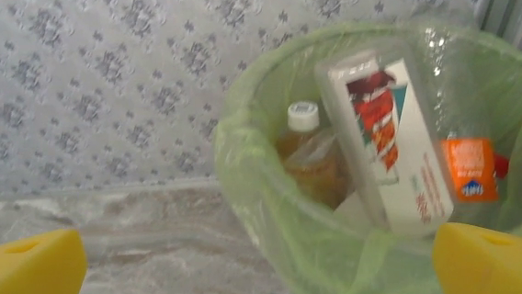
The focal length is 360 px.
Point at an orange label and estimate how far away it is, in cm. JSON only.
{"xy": [470, 168], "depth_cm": 28.2}
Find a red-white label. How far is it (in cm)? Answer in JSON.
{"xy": [390, 137], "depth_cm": 22.5}
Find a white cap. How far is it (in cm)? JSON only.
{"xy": [303, 117], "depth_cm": 34.2}
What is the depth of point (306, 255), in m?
0.236
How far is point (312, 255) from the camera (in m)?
0.230
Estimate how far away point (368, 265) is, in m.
0.196
